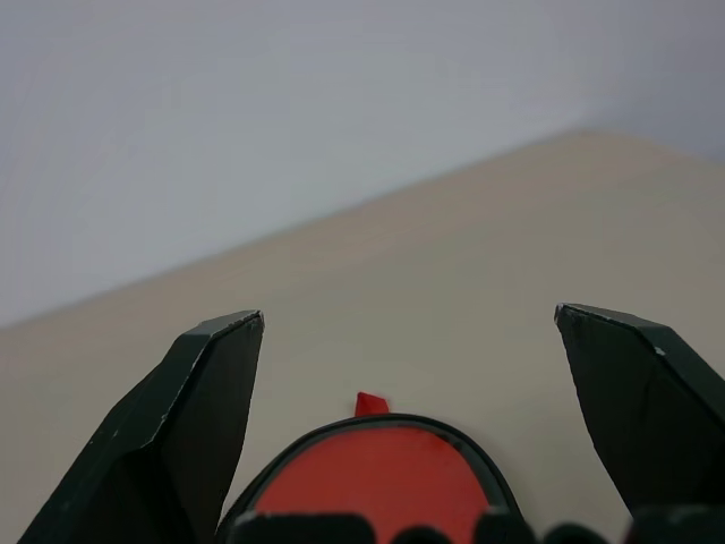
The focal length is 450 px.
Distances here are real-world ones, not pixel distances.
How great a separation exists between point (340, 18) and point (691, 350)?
1.698 feet

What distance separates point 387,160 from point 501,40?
0.629 feet

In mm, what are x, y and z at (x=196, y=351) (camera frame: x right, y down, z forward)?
(-26, 13, 72)

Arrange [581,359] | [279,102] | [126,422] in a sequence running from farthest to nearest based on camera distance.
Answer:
[279,102] → [581,359] → [126,422]

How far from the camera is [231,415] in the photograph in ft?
0.27

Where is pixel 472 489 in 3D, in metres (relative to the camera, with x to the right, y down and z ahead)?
(0.053, 0.100, 0.204)

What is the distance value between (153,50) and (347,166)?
9.90 inches

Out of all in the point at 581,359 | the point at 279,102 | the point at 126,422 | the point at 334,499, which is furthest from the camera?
the point at 279,102

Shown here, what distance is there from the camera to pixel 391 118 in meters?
0.55

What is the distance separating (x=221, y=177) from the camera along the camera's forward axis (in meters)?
0.56

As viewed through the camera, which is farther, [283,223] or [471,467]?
[283,223]

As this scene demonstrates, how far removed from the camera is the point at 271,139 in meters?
0.55

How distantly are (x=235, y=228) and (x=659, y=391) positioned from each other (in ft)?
1.87

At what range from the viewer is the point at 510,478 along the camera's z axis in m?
0.21

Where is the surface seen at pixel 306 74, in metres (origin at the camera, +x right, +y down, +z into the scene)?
(-0.058, -0.229, 0.517)

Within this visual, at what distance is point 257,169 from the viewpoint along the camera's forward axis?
1.843 feet

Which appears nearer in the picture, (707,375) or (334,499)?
(707,375)

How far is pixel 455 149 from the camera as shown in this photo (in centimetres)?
58.0

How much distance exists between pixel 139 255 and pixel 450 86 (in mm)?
456

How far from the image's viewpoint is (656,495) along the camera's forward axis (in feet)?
0.23

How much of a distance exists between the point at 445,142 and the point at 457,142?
0.01 m

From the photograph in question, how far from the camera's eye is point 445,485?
21.2 centimetres

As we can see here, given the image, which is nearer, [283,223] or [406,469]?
[406,469]
